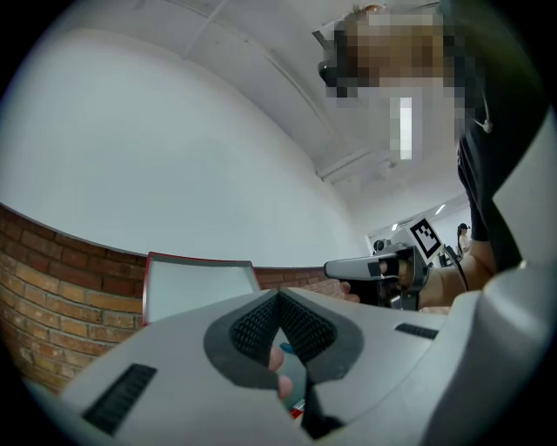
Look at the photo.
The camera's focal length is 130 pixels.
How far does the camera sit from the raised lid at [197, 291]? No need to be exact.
About 35 cm.
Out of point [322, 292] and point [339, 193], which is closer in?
Point [322, 292].
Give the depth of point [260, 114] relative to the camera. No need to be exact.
About 120 cm.
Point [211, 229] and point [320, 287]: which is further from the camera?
Point [320, 287].
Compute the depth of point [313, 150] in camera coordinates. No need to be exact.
About 191 cm.
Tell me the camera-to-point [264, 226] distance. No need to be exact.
About 68 cm.
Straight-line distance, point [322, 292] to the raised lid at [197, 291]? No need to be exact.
About 118 cm.
